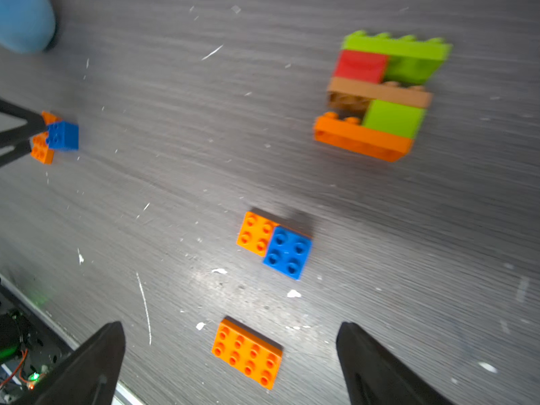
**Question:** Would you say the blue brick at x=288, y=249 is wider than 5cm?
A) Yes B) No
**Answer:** B

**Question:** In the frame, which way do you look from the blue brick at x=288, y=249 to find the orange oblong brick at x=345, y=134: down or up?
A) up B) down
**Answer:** A

